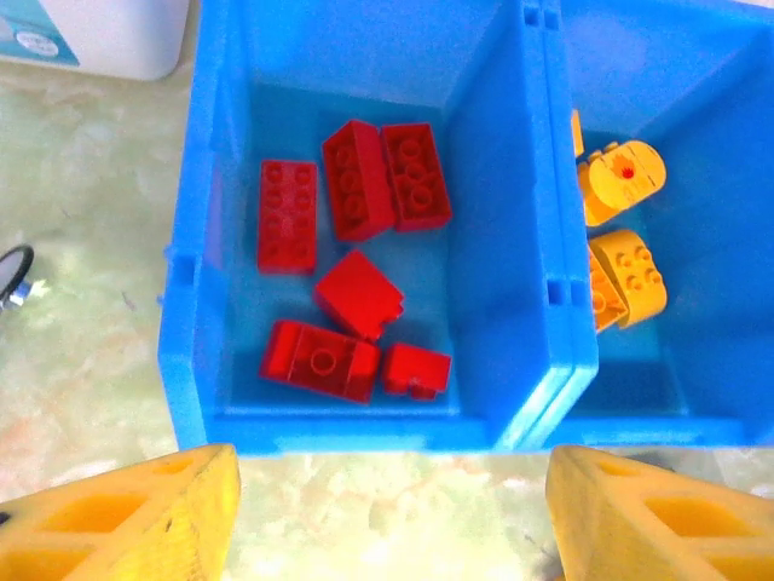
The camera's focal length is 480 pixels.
If someone said the camera shows the small orange plastic brick at (x=622, y=253) on the gripper's right, would you disagree or agree?
Agree.
To bring the small bottle at (x=130, y=39) into the middle of the view after focusing on the red lego at (x=356, y=295), should I tell the operator to pan left or right?
Left.
If someone behind the camera can't find the red lego at (x=356, y=295), should I say check to the right or left of the small orange plastic brick at (x=622, y=253)?
Left.
To remove the small bottle at (x=130, y=39) from the shot by discarding one half, right or left, which half goes?
Left.
